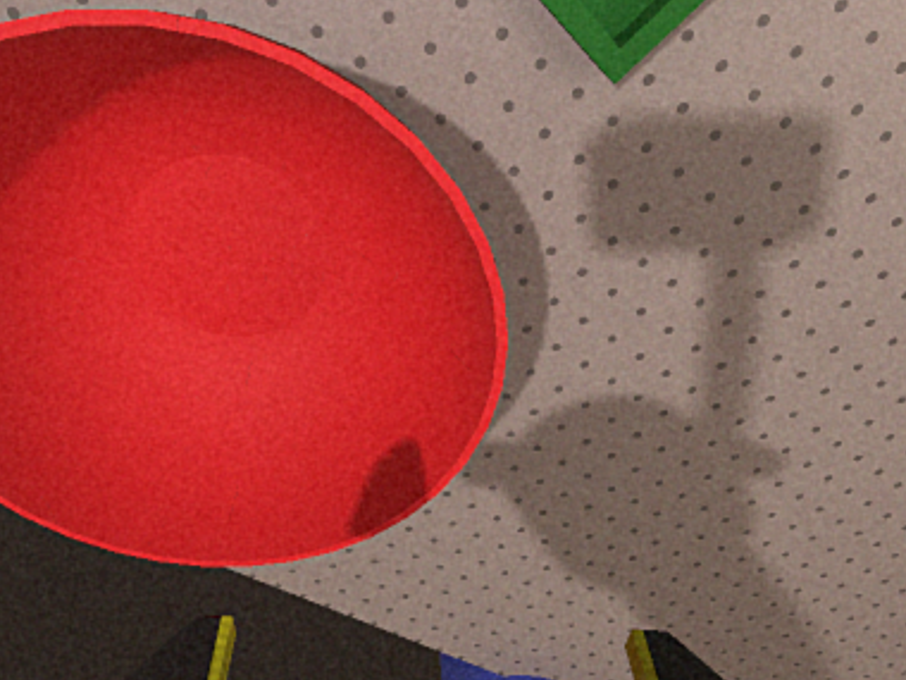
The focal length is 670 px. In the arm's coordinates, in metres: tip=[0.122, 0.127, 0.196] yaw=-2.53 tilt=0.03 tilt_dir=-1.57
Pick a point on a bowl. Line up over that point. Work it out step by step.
Bowl: at (165, 287)
Spot straight below the gripper: (410, 274)
Error right in the image ≈ -0.091 m
Error up in the image ≈ -0.019 m
Image right, in the arm's axes = (cos(yaw), sin(yaw)) = (cos(-2.53), sin(-2.53)) = (-0.819, -0.574)
Image up, in the arm's axes = (-sin(yaw), cos(yaw)) = (0.574, -0.819)
Move = error right × image right + error up × image up = -0.091 × (-0.819, -0.574) + (-0.019) × (0.574, -0.819) = (0.064, 0.068) m
New position = tip + move = (0.122, 0.127) + (0.064, 0.068) = (0.186, 0.195) m
Distance to move = √(0.064² + 0.068²) = 0.093 m
Lined up already (within 0.02 m)? 0.093 ≥ 0.02, so no
